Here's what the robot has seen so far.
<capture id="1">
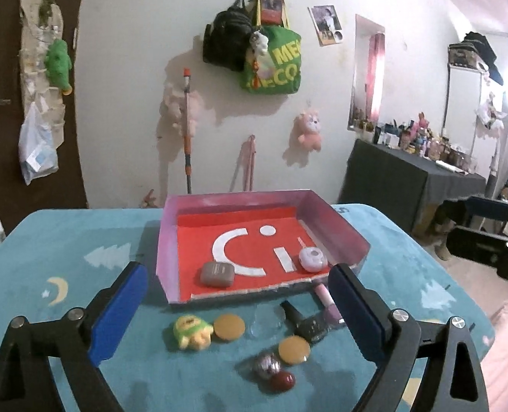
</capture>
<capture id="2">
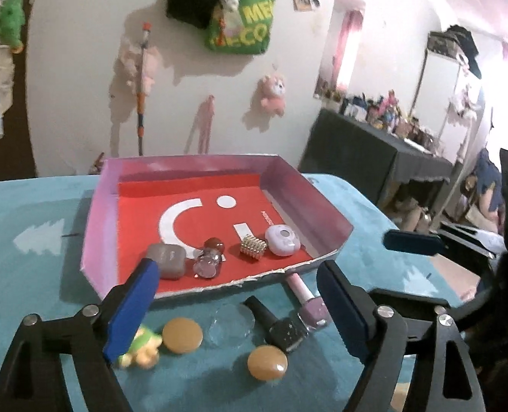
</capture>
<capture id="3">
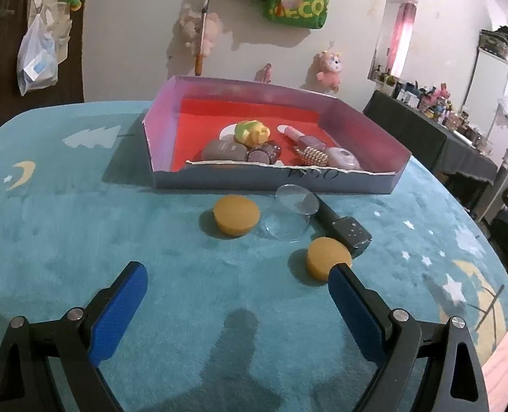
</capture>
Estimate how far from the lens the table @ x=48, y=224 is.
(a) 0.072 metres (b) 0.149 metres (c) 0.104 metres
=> (b)
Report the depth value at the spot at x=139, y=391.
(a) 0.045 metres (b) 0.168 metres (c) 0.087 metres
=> (c)
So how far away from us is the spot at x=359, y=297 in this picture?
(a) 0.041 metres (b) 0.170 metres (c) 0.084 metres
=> (c)
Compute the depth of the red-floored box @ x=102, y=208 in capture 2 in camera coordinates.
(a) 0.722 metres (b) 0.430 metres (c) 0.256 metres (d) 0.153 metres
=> (c)
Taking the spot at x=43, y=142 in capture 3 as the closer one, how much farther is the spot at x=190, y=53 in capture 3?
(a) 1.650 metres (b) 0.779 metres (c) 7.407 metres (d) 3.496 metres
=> (b)
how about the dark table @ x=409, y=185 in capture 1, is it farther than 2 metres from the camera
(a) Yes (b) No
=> (b)
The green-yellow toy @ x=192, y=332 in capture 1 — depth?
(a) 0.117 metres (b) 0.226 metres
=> (b)
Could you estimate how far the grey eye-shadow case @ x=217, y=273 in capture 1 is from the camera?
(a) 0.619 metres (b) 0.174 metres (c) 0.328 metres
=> (c)
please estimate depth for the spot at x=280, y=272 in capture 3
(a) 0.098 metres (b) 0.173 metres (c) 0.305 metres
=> (b)
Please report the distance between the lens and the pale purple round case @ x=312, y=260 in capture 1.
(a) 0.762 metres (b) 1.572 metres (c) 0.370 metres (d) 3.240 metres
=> (c)
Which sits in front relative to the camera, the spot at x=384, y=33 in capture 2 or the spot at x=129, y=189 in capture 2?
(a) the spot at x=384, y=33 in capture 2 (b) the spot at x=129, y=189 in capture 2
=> (b)
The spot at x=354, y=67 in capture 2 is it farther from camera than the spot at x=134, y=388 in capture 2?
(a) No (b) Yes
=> (b)
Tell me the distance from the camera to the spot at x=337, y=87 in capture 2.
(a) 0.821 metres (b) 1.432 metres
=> (b)
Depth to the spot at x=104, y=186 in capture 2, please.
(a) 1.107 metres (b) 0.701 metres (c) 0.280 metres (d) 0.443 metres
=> (c)
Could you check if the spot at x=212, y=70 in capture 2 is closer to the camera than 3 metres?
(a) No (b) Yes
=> (b)
